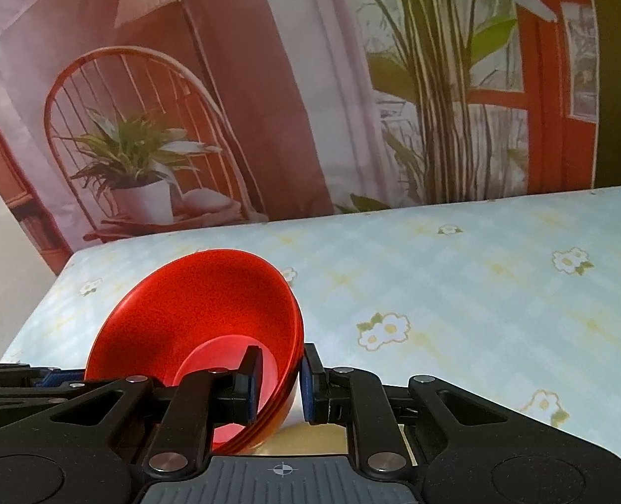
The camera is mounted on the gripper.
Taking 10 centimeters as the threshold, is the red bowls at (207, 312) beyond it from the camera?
yes
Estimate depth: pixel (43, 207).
71.0 centimeters
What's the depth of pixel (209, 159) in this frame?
54.2 centimeters
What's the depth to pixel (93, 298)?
47.0 centimeters
